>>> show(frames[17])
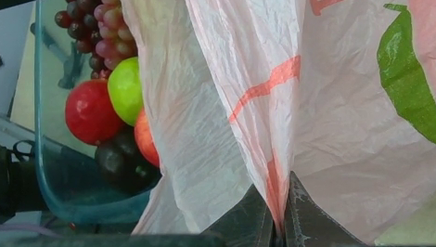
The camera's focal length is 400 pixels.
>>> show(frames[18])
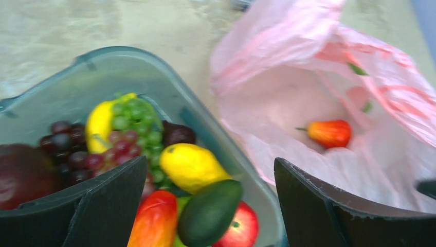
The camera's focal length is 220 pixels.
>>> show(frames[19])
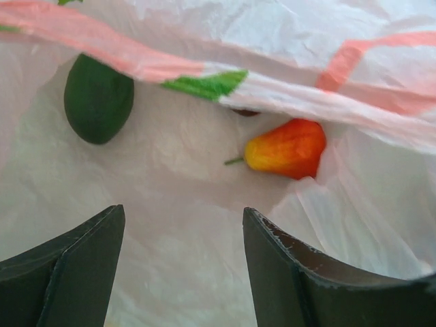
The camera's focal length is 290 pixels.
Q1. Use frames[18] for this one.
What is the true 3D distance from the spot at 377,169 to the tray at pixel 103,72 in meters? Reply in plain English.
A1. Around 0.396 m, point to point.

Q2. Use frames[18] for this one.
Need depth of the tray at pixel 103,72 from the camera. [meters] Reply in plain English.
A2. The depth is 0.284 m.

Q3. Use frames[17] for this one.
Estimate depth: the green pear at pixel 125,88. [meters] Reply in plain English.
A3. 0.406 m from the camera.

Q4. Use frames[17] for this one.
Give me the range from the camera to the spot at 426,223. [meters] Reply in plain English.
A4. 0.263 m from the camera.

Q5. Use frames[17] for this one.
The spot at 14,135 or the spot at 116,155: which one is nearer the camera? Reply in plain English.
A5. Closer: the spot at 116,155

